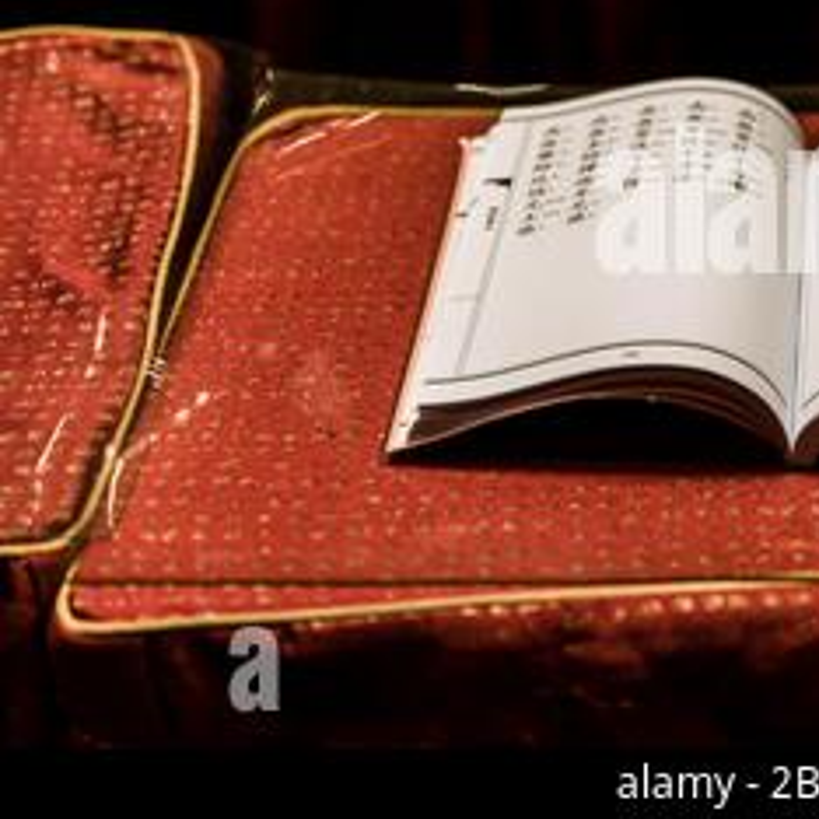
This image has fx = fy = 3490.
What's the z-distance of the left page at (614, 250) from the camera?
1.63 m.
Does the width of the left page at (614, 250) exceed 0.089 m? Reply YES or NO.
YES.
